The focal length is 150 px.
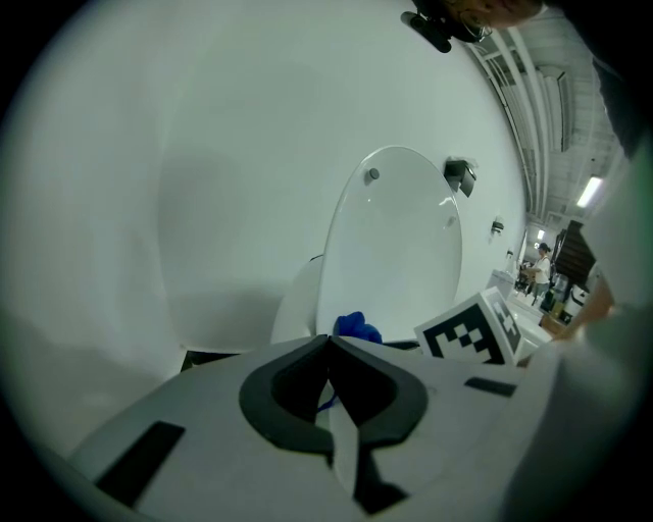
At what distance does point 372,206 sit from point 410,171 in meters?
0.114

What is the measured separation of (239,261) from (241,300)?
13.9cm

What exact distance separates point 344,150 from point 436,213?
0.336 metres

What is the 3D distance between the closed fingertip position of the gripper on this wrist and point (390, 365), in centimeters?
5.4

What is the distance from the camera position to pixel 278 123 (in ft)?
1.083

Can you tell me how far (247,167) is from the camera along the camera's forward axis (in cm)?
35.0

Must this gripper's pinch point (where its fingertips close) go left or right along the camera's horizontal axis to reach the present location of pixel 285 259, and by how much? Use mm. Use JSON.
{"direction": "left", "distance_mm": 141}

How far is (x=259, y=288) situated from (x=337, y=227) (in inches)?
16.13

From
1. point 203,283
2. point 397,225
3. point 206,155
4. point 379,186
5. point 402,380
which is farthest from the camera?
point 203,283

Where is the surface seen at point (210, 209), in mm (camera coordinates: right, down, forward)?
(-318, -139, 352)

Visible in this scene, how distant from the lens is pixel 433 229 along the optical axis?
10.83 inches

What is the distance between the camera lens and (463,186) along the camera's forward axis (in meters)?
0.546

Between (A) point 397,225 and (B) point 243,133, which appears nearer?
(A) point 397,225

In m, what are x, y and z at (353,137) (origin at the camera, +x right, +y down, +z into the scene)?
(0.085, -0.395, 0.411)

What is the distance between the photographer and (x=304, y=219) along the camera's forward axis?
459 millimetres

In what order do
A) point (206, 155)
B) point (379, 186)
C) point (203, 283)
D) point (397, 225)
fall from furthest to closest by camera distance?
point (203, 283) → point (206, 155) → point (397, 225) → point (379, 186)

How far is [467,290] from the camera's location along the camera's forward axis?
3.748ft

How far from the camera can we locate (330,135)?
38.8 cm

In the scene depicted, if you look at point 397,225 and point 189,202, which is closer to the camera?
point 397,225

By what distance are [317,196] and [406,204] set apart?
0.287 meters

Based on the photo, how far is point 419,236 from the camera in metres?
0.263

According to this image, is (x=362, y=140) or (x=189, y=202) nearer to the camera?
(x=189, y=202)

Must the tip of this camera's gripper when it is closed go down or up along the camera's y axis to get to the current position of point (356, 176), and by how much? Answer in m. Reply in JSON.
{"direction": "up", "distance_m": 0.157}

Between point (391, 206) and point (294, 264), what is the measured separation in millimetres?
359

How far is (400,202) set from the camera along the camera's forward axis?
22.7 centimetres

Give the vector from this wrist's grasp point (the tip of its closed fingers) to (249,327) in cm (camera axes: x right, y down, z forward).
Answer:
(-29.8, 20.0, 40.4)

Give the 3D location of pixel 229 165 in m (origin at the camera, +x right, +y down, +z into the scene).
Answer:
(-0.260, -0.252, 0.330)
